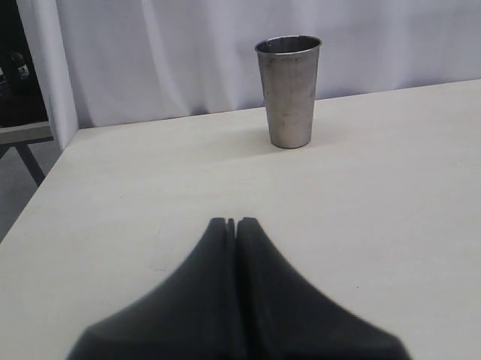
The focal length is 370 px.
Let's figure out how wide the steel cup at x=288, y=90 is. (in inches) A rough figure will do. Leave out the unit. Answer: 3
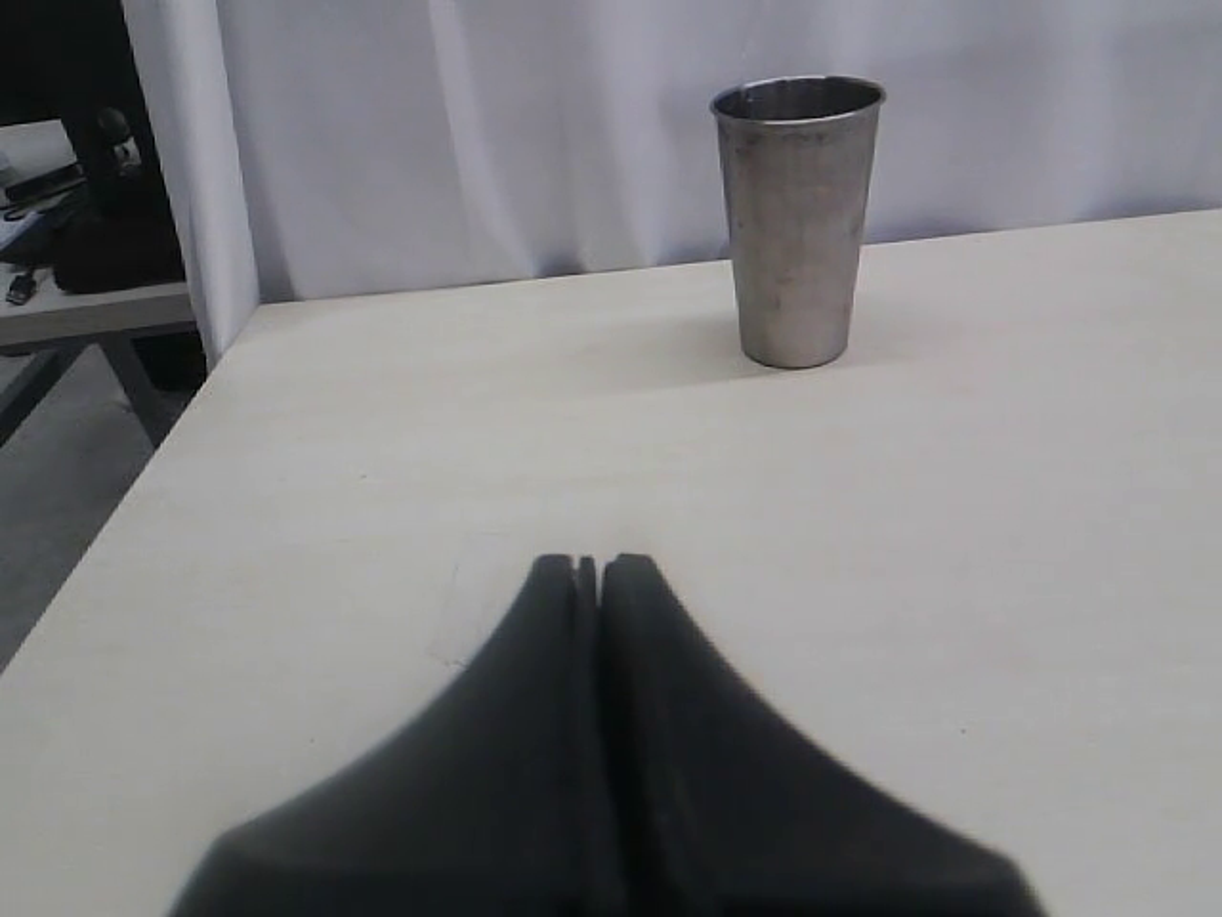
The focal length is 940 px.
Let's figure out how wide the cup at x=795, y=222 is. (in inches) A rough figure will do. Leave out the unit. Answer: 3
